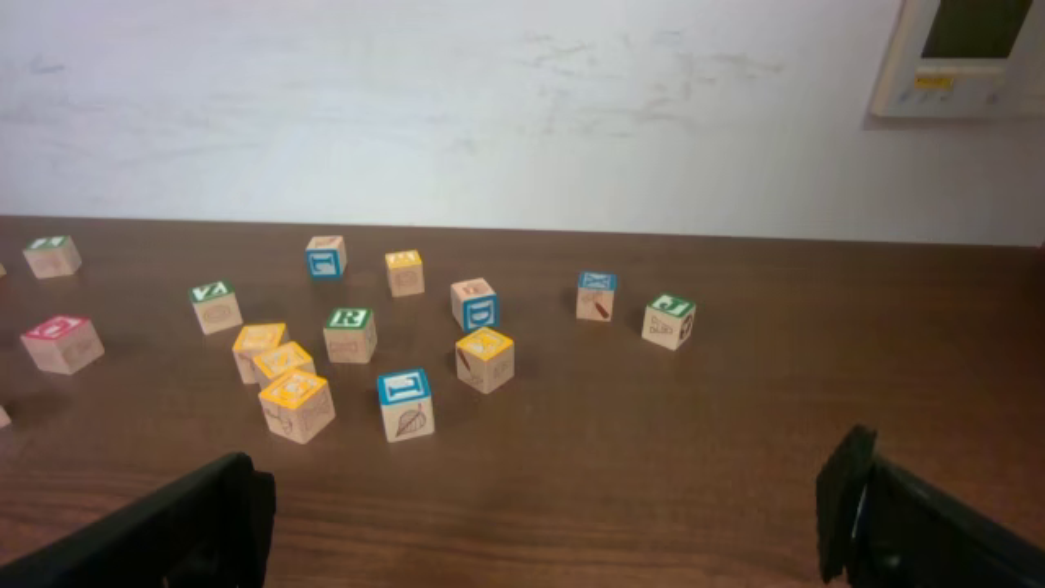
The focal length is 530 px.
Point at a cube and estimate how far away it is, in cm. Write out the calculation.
Location: (62, 343)
Edges: (49, 320), (79, 369)
Span in the image = √((79 - 49)² + (369 - 320)²) = 57 px
Actual span ≈ 4.1 cm
Depth = focal length · actual span / span in the image = 530 · 4.1 / 57 = 38.1 cm
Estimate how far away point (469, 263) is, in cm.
55.1
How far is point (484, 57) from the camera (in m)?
0.536
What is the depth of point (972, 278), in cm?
53.0
